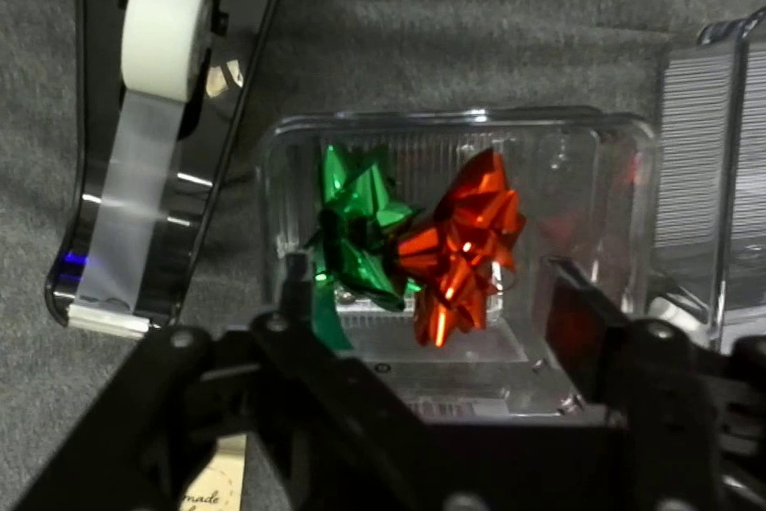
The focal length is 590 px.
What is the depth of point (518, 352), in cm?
22.3
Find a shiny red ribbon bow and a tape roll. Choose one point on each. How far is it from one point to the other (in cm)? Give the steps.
Shiny red ribbon bow: at (450, 250), depth ≈ 18.4 cm
Tape roll: at (165, 43), depth ≈ 17.6 cm
Difference across the image ≈ 10.7 cm
Depth difference = 18.4 − 17.6 = 0.8 cm
Total distance = √(difference across the image² + depth difference²) = √(10.7² + 0.8²) = 10.7 cm
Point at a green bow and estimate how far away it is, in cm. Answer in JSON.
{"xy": [361, 216], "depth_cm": 18.5}
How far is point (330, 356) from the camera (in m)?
0.10
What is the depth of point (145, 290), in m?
0.20
